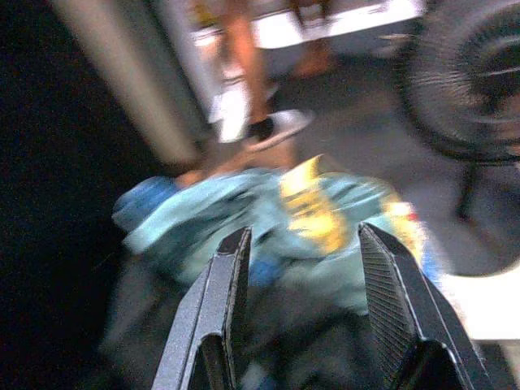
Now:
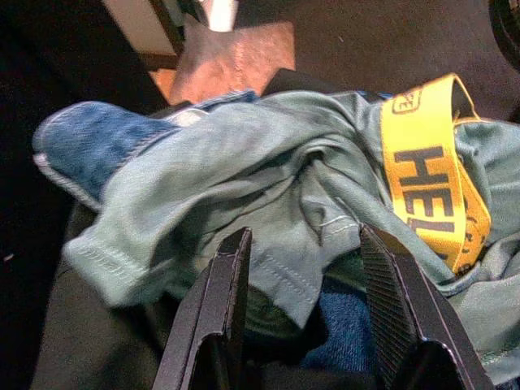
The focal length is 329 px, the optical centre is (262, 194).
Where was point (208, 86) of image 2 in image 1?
hidden
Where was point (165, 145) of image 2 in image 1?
[188, 198]
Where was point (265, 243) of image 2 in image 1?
hidden
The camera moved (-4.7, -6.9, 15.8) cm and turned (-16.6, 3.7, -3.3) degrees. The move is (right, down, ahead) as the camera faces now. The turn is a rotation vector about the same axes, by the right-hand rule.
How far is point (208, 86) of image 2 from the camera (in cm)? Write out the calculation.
Same point in image 1: hidden, so can't triangulate
Depth ≈ 92.3 cm
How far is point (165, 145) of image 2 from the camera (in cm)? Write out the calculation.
Same point in image 1: (188, 198)
Lens distortion: small
Corrected for the turn = (188, 198) rotated by (16.6, -3.7, 3.3) degrees = (164, 94)
Parallax in y = 94 − 145 = -51 px
Pixels from centre = 94 − 194 = -100 px
Depth = (focal length × move down − pixels from centre × move ahead) ÷ parallax = (329 × (-6.9) − (-100) × 15.8) ÷ (-51) = (-2270.1 − (-1580)) ÷ (-51) = -690.1 ÷ (-51) = 13.5 cm
